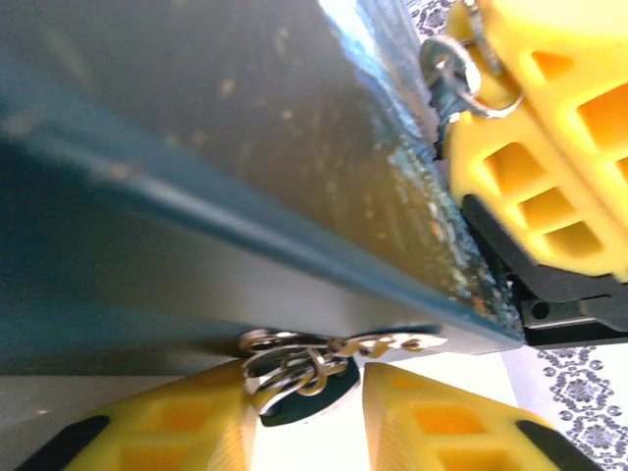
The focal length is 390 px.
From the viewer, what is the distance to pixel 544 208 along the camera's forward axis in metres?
0.079

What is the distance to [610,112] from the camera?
2.52 inches

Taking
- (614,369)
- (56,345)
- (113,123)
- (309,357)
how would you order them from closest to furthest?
1. (113,123)
2. (56,345)
3. (309,357)
4. (614,369)

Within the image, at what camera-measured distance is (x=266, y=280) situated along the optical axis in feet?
0.144

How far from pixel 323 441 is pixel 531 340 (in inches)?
3.17

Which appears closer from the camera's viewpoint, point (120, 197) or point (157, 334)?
point (120, 197)

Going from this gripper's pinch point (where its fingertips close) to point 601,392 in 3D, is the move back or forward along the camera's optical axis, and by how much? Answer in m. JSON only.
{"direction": "forward", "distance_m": 0.407}

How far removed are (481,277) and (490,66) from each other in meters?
0.045

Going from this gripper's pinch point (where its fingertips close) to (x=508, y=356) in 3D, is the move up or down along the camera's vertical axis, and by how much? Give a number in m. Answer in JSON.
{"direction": "down", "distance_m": 0.136}

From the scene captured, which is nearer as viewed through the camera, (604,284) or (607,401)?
(604,284)

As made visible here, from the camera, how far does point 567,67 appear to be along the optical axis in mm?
60

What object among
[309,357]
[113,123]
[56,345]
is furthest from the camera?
[309,357]

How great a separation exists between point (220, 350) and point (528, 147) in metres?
0.069

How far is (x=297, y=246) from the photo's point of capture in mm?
40

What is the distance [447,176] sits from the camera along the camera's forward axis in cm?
8.4

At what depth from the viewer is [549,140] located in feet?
0.221

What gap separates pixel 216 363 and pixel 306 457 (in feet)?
0.213

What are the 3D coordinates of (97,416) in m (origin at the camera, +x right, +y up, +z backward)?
(-0.035, -0.030, -0.064)

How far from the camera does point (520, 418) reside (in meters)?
0.065

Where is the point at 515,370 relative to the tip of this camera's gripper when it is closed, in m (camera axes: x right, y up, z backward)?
(0.298, -0.155, -0.455)

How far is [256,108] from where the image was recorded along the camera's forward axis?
4.3 centimetres

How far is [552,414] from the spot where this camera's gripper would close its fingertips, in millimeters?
587

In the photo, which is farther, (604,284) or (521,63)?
(604,284)

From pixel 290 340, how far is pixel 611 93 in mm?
70

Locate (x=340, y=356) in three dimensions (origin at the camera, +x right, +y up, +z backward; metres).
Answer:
(0.007, -0.024, -0.077)

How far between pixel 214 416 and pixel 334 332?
0.025 metres

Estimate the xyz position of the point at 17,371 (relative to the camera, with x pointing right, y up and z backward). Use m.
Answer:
(-0.052, -0.024, -0.069)
